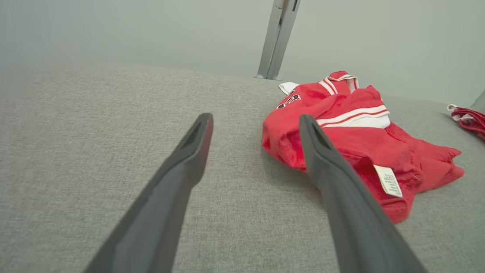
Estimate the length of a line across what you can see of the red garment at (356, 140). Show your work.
Actual size ≈ 21.9 cm
Opposite edges: (283, 100), (439, 186)
Size in pixels = sqrt((439 - 283)^2 + (186 - 100)^2) = 178 px
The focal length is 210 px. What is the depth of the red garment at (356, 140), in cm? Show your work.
Distance from the camera = focal length * actual size / size in pixels = 210 * 21.9 / 178 = 25.8 cm
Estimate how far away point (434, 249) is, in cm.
19.6
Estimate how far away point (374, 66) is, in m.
0.780
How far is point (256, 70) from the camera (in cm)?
74.3
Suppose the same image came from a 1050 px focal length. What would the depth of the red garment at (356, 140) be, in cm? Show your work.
Distance from the camera = focal length * actual size / size in pixels = 1050 * 21.9 / 178 = 129.2 cm
